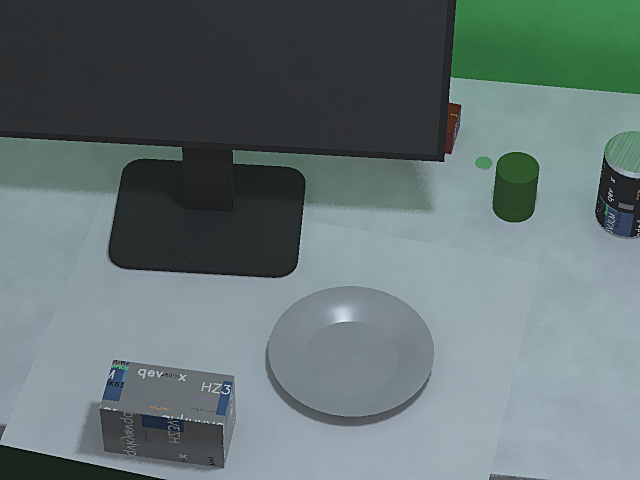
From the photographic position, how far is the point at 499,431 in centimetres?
234.3

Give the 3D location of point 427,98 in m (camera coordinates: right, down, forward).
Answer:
(0.117, -0.155, 2.360)

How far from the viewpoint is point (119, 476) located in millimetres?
3105

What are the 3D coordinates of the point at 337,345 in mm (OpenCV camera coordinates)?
(20, 118, 2415)

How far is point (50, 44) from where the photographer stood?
2.338m

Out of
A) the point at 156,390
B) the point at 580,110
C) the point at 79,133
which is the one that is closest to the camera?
the point at 156,390

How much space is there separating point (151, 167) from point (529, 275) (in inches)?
18.51

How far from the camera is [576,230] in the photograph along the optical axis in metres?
2.537

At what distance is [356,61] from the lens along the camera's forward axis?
2.326 m

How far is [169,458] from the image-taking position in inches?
90.96

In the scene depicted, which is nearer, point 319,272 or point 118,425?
point 118,425

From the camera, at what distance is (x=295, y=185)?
256.6cm

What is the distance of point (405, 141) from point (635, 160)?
269 mm

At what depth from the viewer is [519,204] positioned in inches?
99.22

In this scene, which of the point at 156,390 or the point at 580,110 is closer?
the point at 156,390

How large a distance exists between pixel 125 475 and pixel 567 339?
0.907 metres

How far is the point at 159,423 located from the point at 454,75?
2.462ft
